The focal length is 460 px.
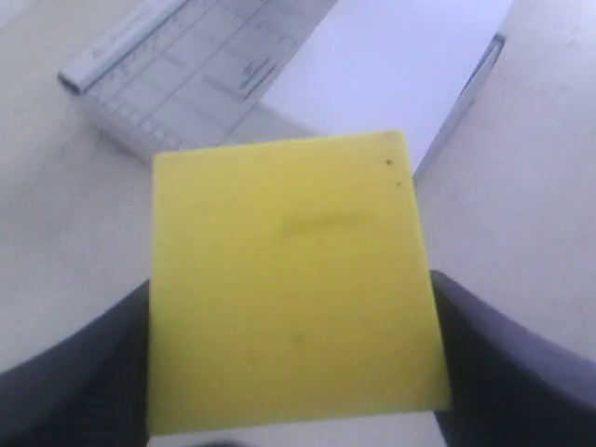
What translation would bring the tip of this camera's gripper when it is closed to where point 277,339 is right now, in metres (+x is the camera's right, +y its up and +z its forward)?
(-0.005, 0.003, -0.024)

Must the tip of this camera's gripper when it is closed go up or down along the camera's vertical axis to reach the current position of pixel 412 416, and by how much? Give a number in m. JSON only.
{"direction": "down", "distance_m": 0.072}

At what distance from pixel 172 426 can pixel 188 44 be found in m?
0.274

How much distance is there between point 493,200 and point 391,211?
0.200m

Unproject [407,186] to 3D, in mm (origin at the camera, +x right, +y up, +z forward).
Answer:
(26, 4, 106)

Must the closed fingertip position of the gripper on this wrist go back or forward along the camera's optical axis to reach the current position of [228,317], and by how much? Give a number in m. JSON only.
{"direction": "back", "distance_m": 0.022}

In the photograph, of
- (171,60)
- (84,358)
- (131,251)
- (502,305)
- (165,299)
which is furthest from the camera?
(171,60)

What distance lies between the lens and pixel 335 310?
0.097 m

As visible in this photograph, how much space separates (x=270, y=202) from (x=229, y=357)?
0.035 metres

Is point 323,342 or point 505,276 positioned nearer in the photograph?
point 323,342

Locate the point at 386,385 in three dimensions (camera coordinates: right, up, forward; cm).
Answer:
(1.8, -3.7, 9.3)

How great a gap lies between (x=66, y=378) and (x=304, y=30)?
28.4 centimetres

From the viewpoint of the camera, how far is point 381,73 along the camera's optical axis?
0.938 ft

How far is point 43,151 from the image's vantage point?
0.331 m

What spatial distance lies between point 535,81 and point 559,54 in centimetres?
3.3

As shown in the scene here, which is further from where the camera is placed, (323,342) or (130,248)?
(130,248)

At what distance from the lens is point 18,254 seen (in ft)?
0.951

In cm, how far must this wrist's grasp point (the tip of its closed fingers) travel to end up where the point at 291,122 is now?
17.2

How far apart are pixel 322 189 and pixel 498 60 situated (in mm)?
286

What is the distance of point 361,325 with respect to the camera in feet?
0.316

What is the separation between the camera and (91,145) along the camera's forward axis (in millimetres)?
329

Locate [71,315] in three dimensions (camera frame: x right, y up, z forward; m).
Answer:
(-0.129, -0.065, 0.266)

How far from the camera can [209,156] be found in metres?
0.112

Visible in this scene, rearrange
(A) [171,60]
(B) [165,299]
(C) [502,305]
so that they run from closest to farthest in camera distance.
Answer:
1. (B) [165,299]
2. (C) [502,305]
3. (A) [171,60]

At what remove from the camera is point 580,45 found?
334 millimetres

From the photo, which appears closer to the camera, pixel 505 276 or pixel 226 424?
pixel 226 424

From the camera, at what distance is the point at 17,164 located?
32.7 centimetres
